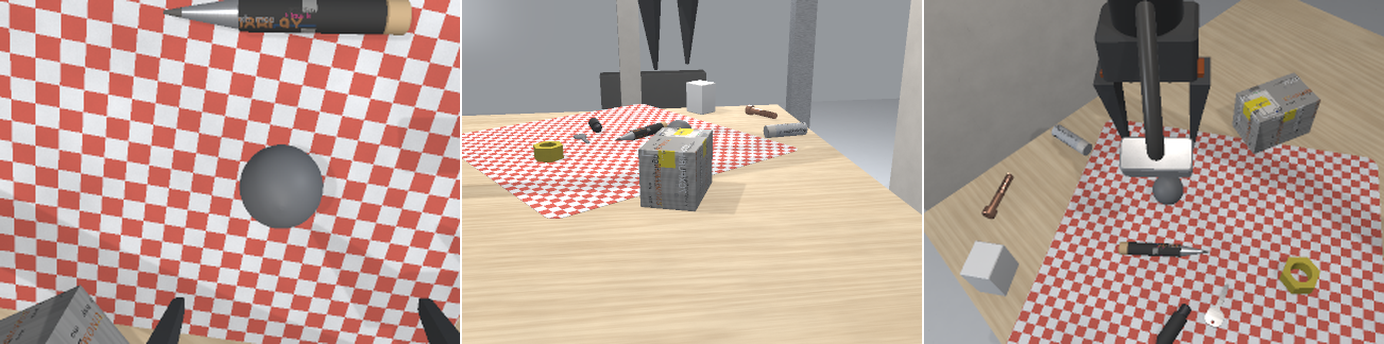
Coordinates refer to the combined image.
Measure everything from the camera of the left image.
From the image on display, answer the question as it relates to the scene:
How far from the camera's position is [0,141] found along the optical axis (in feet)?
0.828

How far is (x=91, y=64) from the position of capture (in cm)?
22.8

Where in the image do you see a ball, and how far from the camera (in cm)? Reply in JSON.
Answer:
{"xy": [281, 186], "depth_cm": 20.4}

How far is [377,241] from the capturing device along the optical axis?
261 millimetres

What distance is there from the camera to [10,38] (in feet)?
0.743

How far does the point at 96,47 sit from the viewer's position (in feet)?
0.735

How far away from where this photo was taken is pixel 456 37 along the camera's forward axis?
204mm

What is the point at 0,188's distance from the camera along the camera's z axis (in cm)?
26.6

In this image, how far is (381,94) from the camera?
22.1 centimetres

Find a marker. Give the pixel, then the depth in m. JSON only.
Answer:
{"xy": [304, 15], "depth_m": 0.191}
